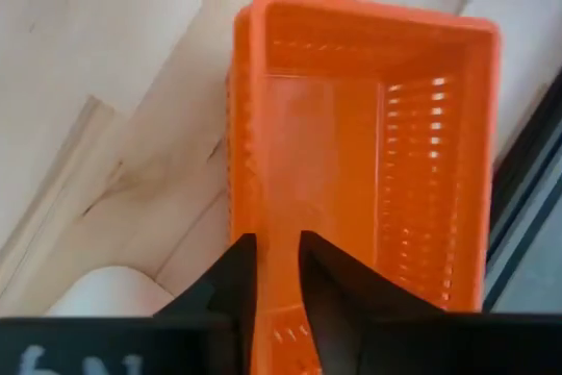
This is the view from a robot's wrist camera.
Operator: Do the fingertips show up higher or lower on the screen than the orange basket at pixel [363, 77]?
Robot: lower
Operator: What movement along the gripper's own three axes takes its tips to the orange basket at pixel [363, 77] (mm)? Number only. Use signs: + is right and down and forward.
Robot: [53, -49, 91]
